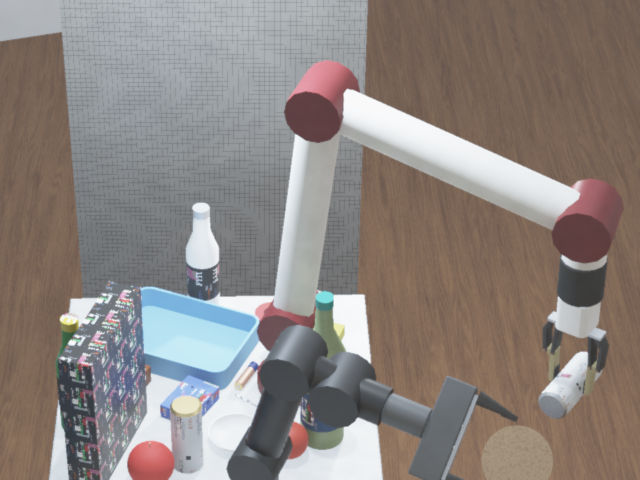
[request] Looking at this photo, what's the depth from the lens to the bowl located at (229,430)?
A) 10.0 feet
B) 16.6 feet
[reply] A
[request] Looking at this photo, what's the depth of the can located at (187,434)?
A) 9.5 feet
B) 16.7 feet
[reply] A
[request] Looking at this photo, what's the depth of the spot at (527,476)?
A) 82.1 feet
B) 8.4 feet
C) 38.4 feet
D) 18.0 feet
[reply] B
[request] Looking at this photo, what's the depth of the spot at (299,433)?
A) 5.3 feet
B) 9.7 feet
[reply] B
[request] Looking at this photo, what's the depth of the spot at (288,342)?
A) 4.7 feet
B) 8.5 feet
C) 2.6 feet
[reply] B
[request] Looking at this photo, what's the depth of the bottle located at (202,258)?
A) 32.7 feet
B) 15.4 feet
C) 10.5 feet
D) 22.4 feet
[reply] C
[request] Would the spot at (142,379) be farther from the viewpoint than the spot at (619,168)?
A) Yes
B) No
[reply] B
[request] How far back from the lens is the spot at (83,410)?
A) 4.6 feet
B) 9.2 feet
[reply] B
